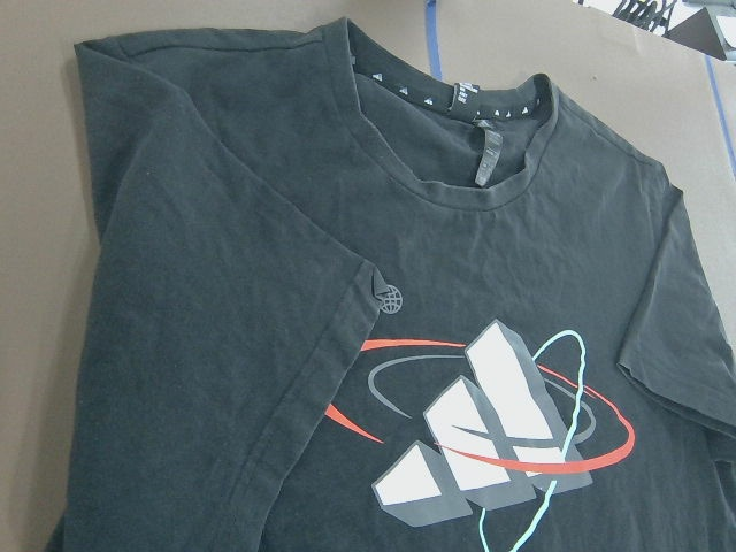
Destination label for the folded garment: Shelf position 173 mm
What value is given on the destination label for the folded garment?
The destination label gives a value of 173 mm.
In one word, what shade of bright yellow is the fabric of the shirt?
Black
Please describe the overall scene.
A dark short-sleeved T-shirt lies on a flat brownish surface marked with strips of blue tape. One sleeve is folded across the front, partly covering a printed graphic of three slanted bars encircled by colored loops. Some other items are partly visible in the upper right corner.
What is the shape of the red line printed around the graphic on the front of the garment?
An elliptical ring
At what distance from the camera does the spot at pixel [390, 201] appear (centimeters)? Digits only.
34
